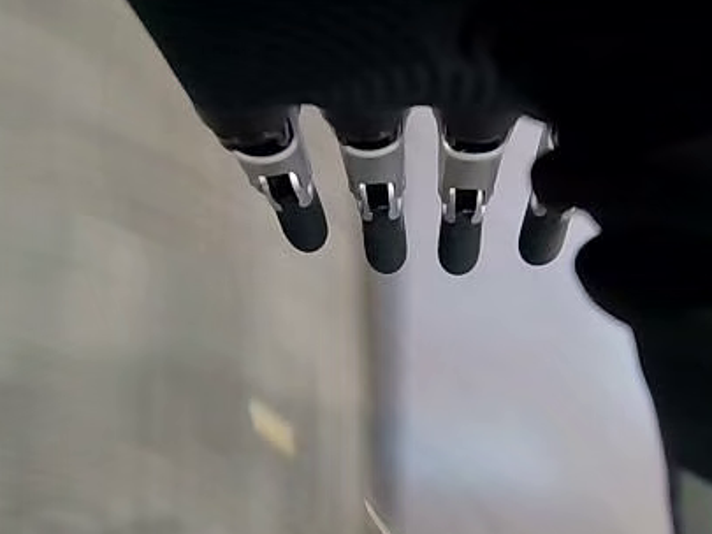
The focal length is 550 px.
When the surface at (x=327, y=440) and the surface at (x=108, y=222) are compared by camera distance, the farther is the surface at (x=327, y=440).
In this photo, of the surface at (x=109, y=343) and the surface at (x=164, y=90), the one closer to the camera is the surface at (x=109, y=343).
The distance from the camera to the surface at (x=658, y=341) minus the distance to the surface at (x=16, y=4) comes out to -26.6 inches.
